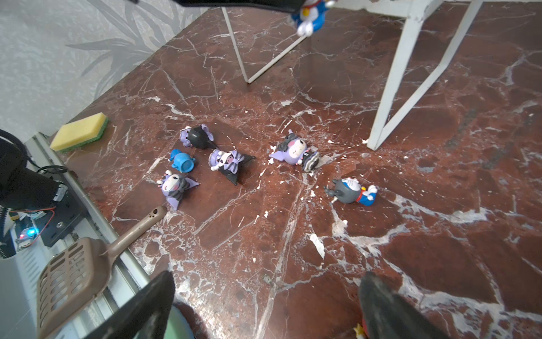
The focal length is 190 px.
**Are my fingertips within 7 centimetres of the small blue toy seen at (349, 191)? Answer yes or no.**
No

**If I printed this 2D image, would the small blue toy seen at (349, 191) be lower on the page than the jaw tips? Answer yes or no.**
No

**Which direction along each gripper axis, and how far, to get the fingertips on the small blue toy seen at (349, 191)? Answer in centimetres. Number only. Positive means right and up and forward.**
[10.1, -3.2, 12.5]

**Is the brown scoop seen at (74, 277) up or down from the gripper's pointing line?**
down

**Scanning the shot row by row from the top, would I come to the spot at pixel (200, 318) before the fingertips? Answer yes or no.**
No

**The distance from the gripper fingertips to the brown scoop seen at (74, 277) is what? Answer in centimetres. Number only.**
30.3

